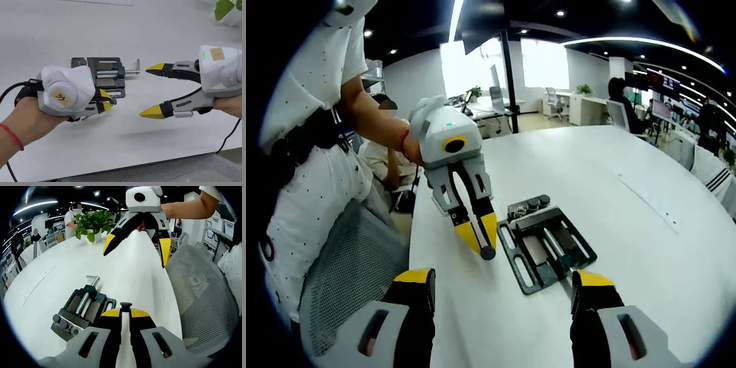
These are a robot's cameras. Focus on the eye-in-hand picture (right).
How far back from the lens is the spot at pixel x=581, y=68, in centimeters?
302.9cm

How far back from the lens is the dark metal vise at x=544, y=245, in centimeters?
23.9cm

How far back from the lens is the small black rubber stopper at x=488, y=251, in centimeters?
19.5cm

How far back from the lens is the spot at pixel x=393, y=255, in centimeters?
25.8cm

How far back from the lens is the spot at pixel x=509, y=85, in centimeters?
74.3cm

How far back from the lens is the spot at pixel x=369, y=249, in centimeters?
21.2cm

